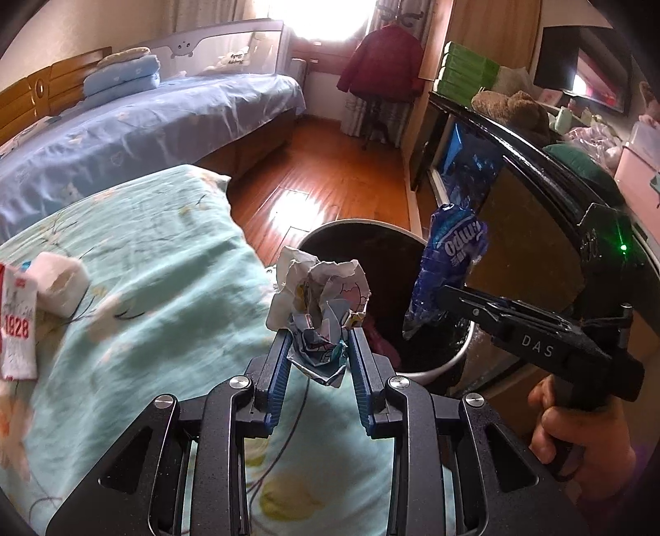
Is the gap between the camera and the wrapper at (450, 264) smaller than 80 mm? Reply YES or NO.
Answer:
NO
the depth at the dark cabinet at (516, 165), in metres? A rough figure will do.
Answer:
0.33 m
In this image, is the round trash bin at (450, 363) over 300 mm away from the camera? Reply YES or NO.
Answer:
NO
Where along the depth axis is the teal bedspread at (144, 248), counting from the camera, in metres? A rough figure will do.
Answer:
0.20 m
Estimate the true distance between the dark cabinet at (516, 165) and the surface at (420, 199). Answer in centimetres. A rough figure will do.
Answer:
69 cm
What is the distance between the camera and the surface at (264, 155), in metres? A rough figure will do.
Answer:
1.30 m
